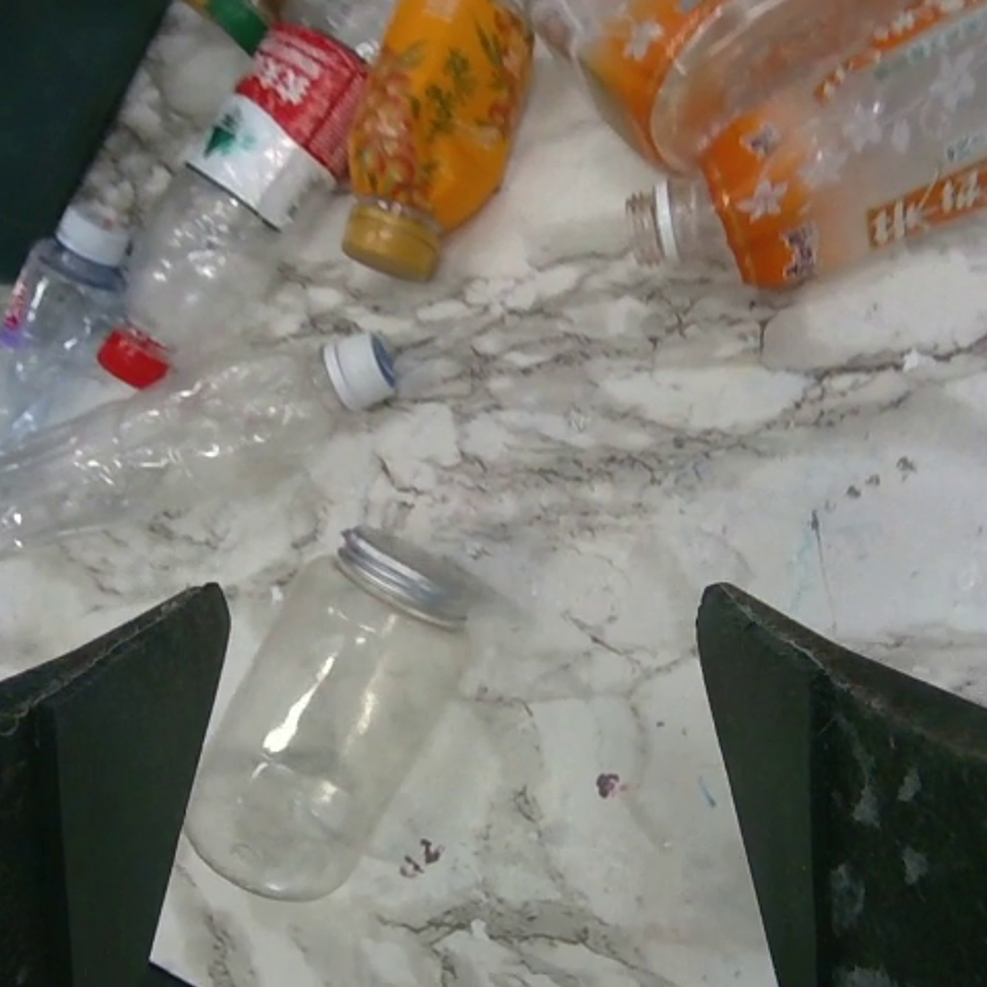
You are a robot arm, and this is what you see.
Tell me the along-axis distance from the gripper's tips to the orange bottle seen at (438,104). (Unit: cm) 24.7 centimeters
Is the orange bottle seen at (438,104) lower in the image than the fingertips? No
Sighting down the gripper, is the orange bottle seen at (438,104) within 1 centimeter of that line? No
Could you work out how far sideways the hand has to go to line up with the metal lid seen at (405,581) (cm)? 2.3 centimeters left
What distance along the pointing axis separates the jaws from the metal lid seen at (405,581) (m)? 0.078 meters
